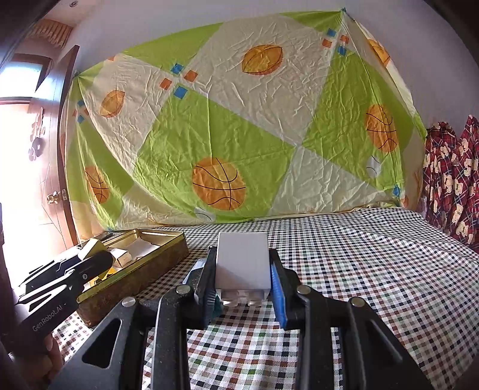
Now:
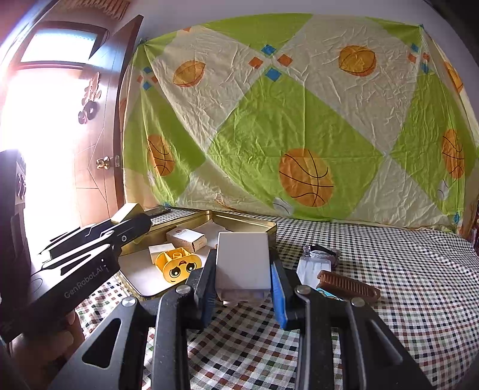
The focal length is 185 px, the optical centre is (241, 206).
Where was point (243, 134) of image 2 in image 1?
[158, 154]
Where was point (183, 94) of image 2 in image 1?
[108, 125]
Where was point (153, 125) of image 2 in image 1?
[87, 157]
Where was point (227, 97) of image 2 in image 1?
[143, 122]
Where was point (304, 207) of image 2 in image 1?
[222, 212]
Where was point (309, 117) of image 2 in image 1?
[213, 126]
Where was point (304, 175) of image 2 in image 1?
[215, 181]
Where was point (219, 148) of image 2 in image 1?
[141, 171]
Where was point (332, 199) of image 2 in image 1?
[246, 200]
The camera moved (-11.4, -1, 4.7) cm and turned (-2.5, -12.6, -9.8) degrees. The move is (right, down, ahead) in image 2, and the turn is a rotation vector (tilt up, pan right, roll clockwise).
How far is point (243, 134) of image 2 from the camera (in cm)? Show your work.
Same point in image 1: (158, 154)
Lens distortion: too large to triangulate
Depth: about 50.9 cm
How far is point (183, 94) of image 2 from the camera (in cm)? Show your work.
Same point in image 1: (108, 125)
Lens distortion: too large to triangulate
Depth: about 53.9 cm
